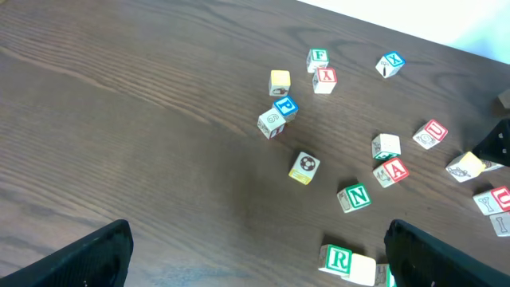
Once the image is turned upside down by a half-turn rotation, is the plain-sided block at (385, 143) on the left or right of the pale block at (272, 120)?
left

A stop to keep the plain-sided block at (385, 143) from being shoved away by the gripper should go on which side of the plain-sided block at (385, 143), right or left, in the camera's view?
right

